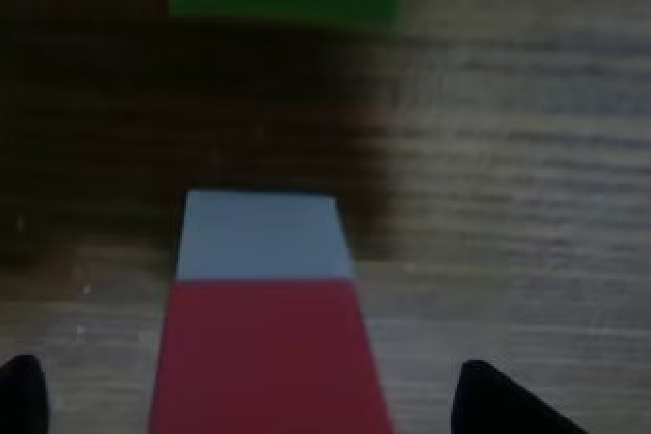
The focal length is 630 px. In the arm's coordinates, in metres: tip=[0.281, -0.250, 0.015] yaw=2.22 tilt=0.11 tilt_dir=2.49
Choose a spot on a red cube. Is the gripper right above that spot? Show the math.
Red cube: pixel (272, 415)
Spot straight below the gripper: (243, 294)
Offset right in the picture: about 0.002 m
Offset up in the picture: about 0.022 m (measured in the arm's xy plane; from this camera angle, the point appears below the landing spot)
Picture right, in the arm's axes = (cos(yaw), sin(yaw)) = (cos(2.22), sin(2.22)) = (-0.605, 0.797)
Picture up, in the arm's axes = (-sin(yaw), cos(yaw)) = (-0.797, -0.605)
Move = offset right * picture right + offset up * picture up = 0.002 * (-0.605, 0.797) + 0.022 * (-0.797, -0.605) = (-0.019, -0.012) m
Target = tip + move = (0.281, -0.250) + (-0.019, -0.012) = (0.262, -0.262) m
Length of the move = sqrt((-0.019)^2 + (-0.012)^2) = 0.022 m
Lined up (within 0.02 m)? 0.022 >= 0.02, so no
